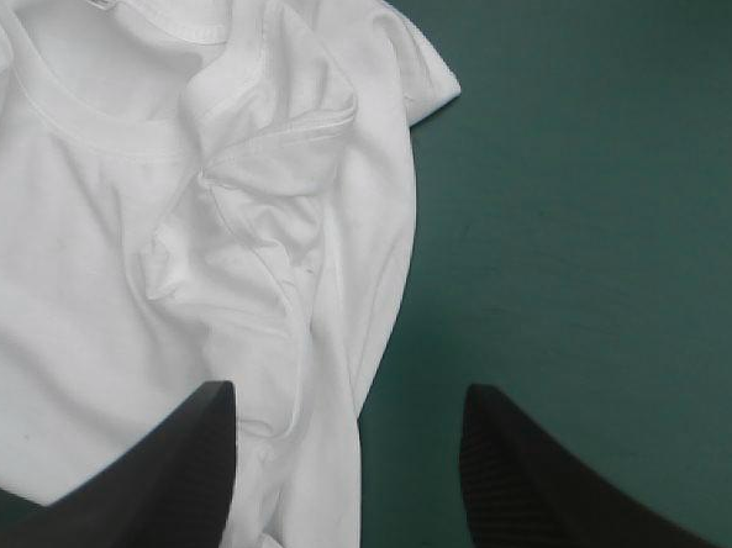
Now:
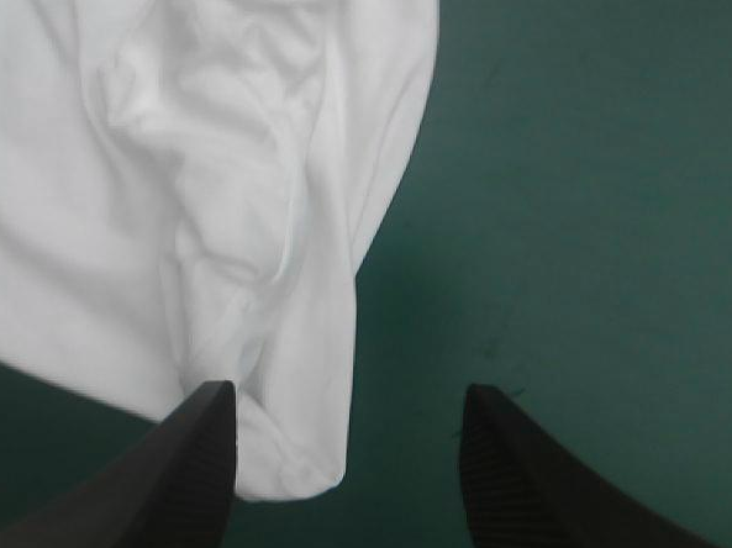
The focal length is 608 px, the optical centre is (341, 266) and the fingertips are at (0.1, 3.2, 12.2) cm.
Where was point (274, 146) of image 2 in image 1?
[284, 311]
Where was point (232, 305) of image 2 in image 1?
[253, 457]
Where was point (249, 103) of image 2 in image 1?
[263, 274]
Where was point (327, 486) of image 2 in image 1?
out of view
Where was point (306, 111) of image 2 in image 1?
[309, 278]
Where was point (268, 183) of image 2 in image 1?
[279, 346]
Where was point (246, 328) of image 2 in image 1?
[265, 477]
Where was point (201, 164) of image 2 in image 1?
[224, 333]
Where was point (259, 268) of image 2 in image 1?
[274, 425]
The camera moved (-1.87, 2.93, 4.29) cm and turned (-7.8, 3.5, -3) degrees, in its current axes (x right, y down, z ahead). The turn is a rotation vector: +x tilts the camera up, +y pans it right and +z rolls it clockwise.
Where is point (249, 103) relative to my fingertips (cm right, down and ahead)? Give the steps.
Same point in image 1: (263, 274)
Lens distortion: small
With the camera's turn undone = (263, 274) rotated by (7.8, -3.5, 3) degrees = (226, 185)
Shift in y = 185 - 103 = 82 px
Pixels from centre = 185 - 266 = -81 px
Depth = (focal length · move down - pixels from centre · move ahead) / shift = (608 · 2.93 - (-81) · 4.29) / 82 = (1781.44 - (-347.49)) / 82 = 2128.93 / 82 = 26.0 cm
Right of the camera = (x - centre x) · depth / focal length = (249 - 341) · 26.0 / 608 = -3.9 cm
Down from the camera = (y - centre y) · depth / focal length = (103 - 266) · 26.0 / 608 = -7.0 cm
Offset = (right, down, depth) - fingertips = (-3.9, -7.0, 26.0) - (0.1, 3.2, 12.2) = (-4.0, -10.2, 13.8) cm
Between the fingers? no
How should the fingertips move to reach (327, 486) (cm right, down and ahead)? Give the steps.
Same point in image 1: out of view, so can't triangulate
Depth by eye ≈ 27.7 cm
Right of the camera = (x - centre x) · depth / focal length = (327 - 341) · 27.7 / 608 = -0.6 cm
Down from the camera = (y - centre y) · depth / focal length = (486 - 266) · 27.7 / 608 = 10.0 cm
Offset = (right, down, depth) - fingertips = (-0.6, 10.0, 27.7) - (0.1, 3.2, 12.2) = (-0.7, 6.8, 15.5) cm
Between the fingers? no
